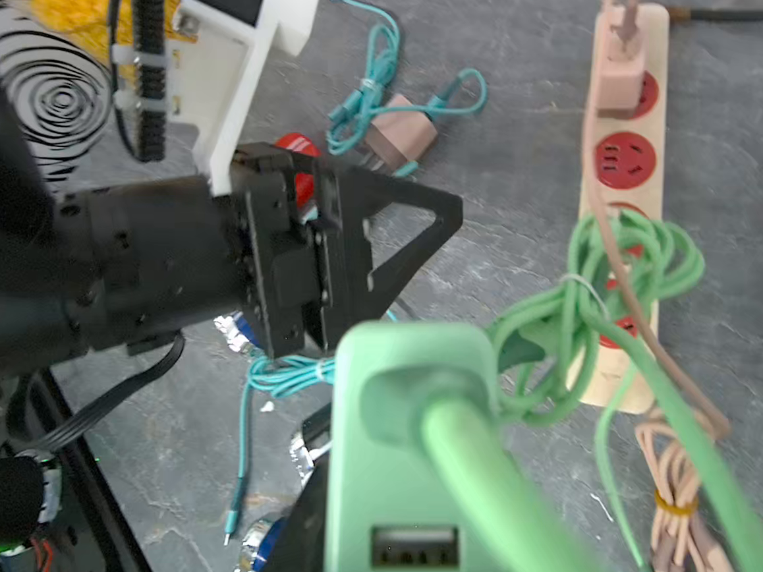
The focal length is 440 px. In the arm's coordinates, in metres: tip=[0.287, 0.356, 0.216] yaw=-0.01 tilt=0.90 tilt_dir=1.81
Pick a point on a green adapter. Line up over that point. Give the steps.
Green adapter: at (412, 443)
Where the gripper would land: (416, 473)
Gap right in the image: about 0.010 m
Gap up in the image: about 0.007 m
Image right, in the arm's axes = (cos(yaw), sin(yaw)) = (cos(-0.01), sin(-0.01)) = (1.000, -0.010)
Image up, in the arm's axes = (-sin(yaw), cos(yaw)) = (0.010, 1.000)
Move = gap right * image right + gap up * image up = 0.010 * (1.000, -0.010) + 0.007 * (0.010, 1.000) = (0.010, 0.007) m
Goal = tip + move = (0.287, 0.356) + (0.010, 0.007) = (0.297, 0.363) m
Length of the move = sqrt(0.010^2 + 0.007^2) = 0.012 m
Lined up before moving (within 0.02 m)? 0.012 < 0.02, so yes
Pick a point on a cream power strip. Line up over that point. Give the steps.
Cream power strip: at (609, 393)
Where the gripper would land: (416, 473)
Gap right in the image: about 0.058 m
Gap up in the image: about 0.024 m
Image right, in the arm's axes = (cos(yaw), sin(yaw)) = (cos(-0.01), sin(-0.01)) = (1.000, -0.010)
Image up, in the arm's axes = (-sin(yaw), cos(yaw)) = (0.010, 1.000)
Move = gap right * image right + gap up * image up = 0.058 * (1.000, -0.010) + 0.024 * (0.010, 1.000) = (0.058, 0.023) m
Goal = tip + move = (0.287, 0.356) + (0.058, 0.023) = (0.345, 0.379) m
Length of the move = sqrt(0.058^2 + 0.023^2) = 0.062 m
Lined up before moving (within 0.02 m)? 0.062 >= 0.02, so no
